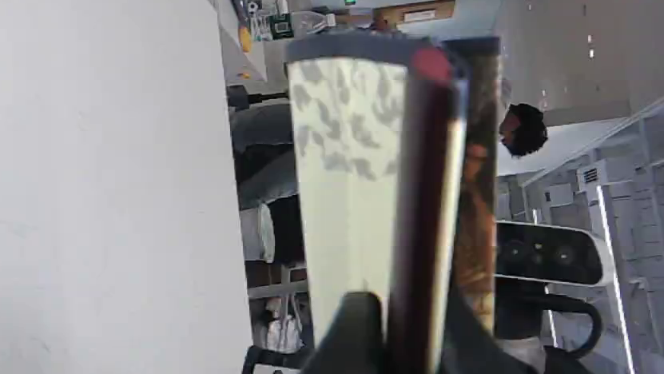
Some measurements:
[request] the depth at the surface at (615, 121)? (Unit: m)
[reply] 5.016 m
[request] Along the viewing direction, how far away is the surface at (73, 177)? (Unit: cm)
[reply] 41.4 cm
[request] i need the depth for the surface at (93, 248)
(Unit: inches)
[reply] 16.9 in
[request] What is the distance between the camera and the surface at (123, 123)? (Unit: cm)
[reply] 50.2 cm
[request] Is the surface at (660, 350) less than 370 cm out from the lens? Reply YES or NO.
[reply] NO
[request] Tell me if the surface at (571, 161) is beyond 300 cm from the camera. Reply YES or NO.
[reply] YES
